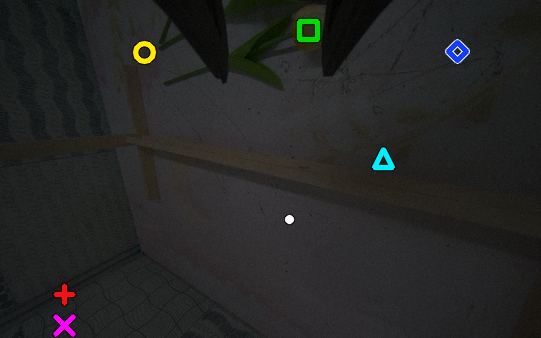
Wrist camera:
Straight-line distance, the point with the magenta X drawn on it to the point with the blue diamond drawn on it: 83.1 cm.
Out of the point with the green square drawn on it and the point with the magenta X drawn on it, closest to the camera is the point with the green square drawn on it.
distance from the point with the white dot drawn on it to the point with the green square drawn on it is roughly 20.7 cm
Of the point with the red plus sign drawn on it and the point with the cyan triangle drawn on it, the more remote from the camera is the point with the red plus sign drawn on it.
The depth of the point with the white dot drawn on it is 27.0 cm.
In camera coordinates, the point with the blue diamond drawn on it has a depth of 14.5 cm.
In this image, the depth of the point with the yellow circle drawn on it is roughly 36.0 cm.
